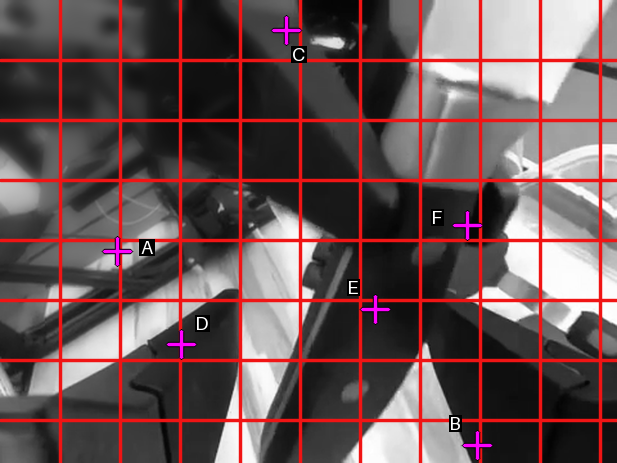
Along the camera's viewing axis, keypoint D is 7 cm out.
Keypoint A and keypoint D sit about 80 cm from each other.
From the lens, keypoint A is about 80 cm away.
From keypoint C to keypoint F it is 5 cm.
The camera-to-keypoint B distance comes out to 8 cm.
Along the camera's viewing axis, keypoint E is 7 cm out.
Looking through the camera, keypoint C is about 8 cm away.
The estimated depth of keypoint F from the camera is 7 cm.
